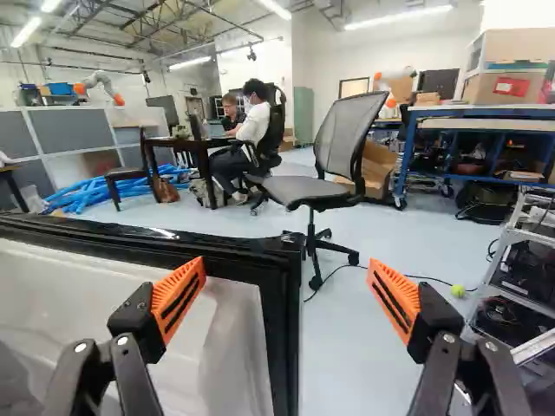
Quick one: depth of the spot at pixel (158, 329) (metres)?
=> 0.116 metres.
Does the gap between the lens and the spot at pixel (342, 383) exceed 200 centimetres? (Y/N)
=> N.
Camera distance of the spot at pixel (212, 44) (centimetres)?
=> 617.9 centimetres.
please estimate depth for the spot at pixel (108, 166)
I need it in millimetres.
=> 3061 millimetres.
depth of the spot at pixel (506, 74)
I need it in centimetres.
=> 144.4 centimetres.
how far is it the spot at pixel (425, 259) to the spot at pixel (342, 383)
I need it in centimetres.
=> 109.5 centimetres.
